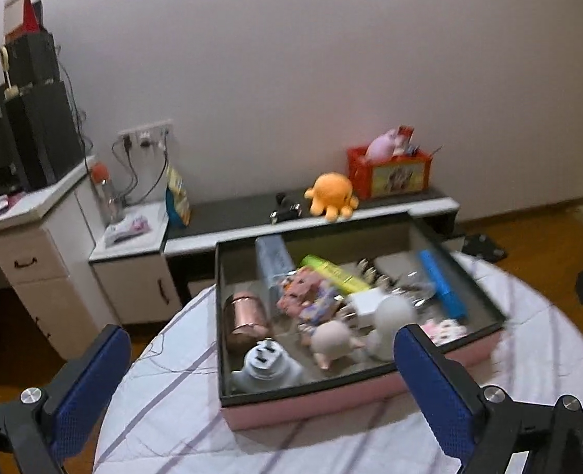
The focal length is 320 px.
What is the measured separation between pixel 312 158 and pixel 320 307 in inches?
45.68

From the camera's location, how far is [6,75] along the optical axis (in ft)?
2.174

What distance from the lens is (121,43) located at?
3.156 feet

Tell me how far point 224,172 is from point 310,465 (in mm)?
1257

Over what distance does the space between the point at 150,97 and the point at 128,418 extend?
1.211 meters

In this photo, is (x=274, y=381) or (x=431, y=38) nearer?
(x=274, y=381)

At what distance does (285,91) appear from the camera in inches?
47.67

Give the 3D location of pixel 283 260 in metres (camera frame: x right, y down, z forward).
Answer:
(-0.009, 0.026, 0.361)

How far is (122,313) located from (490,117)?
2.068m

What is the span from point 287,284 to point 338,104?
3.806 ft

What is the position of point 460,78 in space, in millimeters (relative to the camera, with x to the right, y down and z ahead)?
(863, -779, 1293)

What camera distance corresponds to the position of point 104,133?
1.136m

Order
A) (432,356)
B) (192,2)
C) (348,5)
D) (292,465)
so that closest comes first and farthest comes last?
1. (432,356)
2. (292,465)
3. (192,2)
4. (348,5)

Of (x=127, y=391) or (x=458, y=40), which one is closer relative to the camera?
(x=127, y=391)

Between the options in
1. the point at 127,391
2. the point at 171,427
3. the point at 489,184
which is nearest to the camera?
the point at 171,427

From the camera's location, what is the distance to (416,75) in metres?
1.260

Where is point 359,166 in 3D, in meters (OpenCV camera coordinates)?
(0.284, -0.291, 1.287)

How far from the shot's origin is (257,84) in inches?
46.25

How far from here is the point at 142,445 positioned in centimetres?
22.2

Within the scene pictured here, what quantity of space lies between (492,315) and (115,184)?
4.634ft

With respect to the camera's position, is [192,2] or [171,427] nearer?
[171,427]

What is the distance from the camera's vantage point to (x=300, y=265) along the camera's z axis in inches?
17.13

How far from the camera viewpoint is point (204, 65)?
1090 millimetres
